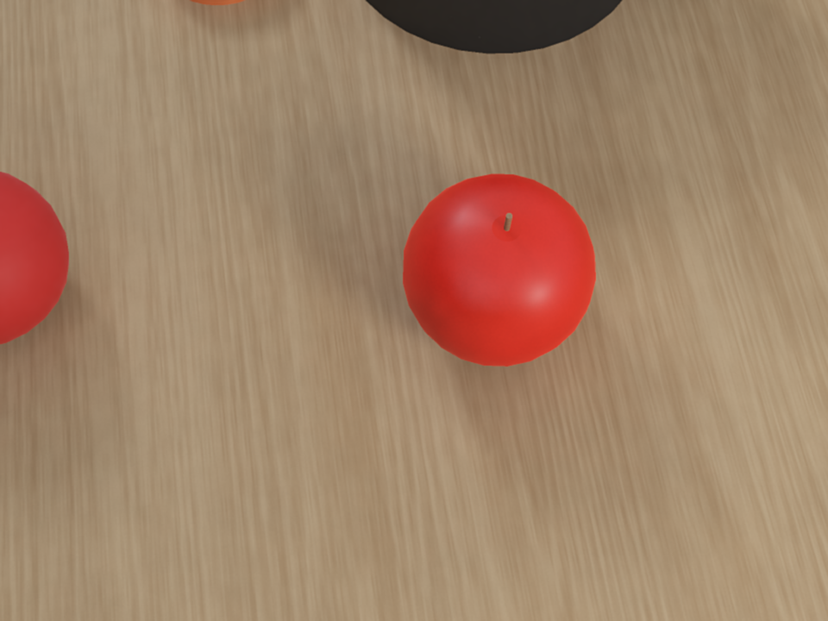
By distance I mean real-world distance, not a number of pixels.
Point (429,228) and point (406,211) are 7.7 cm apart.
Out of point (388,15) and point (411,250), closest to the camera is point (411,250).
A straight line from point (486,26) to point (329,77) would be 8.1 cm long.
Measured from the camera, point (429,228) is 45.1 cm away.
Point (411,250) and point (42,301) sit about 15.4 cm from each other.
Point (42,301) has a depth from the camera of 46.5 cm.
